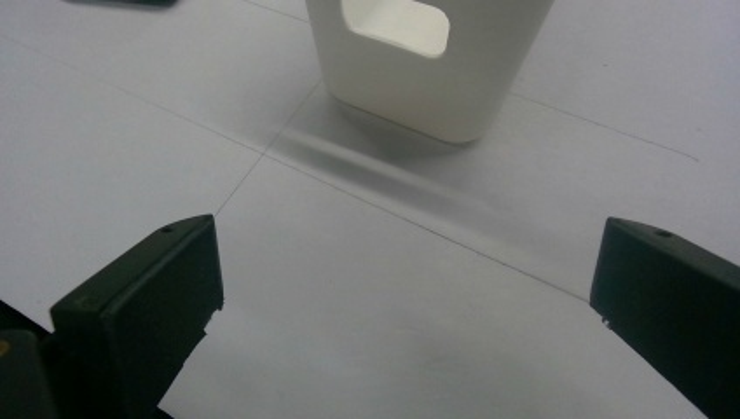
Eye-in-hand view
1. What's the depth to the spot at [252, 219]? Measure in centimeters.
roughly 17.1 centimeters
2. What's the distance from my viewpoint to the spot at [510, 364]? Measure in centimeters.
roughly 14.2 centimeters
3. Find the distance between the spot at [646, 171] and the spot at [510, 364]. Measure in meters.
roughly 0.117 meters
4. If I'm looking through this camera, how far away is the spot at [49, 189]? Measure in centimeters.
roughly 18.0 centimeters
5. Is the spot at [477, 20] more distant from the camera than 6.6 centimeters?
yes
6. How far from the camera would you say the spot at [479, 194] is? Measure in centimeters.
roughly 17.5 centimeters
